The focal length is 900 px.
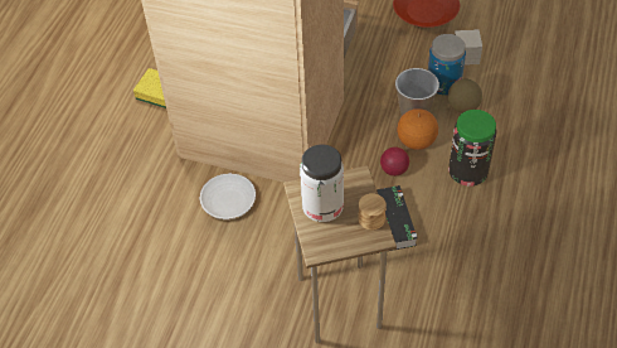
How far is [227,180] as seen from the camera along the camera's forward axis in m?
1.755

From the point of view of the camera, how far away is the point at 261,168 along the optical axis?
175.4 cm

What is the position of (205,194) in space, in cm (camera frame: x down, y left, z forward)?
(4.0, 19.7, 173.5)

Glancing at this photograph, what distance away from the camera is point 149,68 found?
1929mm

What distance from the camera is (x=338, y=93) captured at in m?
1.821

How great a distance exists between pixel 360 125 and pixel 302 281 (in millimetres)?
386

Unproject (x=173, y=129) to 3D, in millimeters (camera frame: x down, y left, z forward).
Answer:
(-87, 262, 1751)

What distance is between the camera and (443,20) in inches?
79.22

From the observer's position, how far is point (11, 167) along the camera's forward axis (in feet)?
5.945

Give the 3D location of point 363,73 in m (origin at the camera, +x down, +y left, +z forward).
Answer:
(-0.215, -0.118, 1.939)

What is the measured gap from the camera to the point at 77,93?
193.0 cm

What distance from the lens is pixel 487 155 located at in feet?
5.510

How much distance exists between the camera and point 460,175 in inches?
67.92
